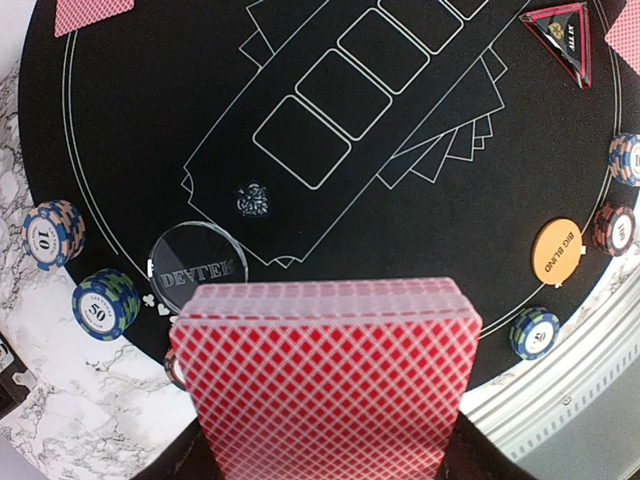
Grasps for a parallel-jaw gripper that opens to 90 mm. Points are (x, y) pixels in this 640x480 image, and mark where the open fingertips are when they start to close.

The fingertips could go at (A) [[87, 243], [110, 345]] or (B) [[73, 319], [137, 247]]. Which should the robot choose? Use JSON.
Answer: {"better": "B", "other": "blocked"}

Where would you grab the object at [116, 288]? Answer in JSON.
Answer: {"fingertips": [[102, 252], [123, 339]]}

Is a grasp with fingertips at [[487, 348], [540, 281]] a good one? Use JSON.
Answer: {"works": false, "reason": "slips"}

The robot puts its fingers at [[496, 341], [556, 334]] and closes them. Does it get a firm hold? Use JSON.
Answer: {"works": true}

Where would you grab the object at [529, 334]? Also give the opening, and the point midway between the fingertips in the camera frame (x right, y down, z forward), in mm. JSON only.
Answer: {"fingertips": [[505, 361], [555, 298]], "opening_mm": 62, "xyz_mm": [156, 63, 220]}

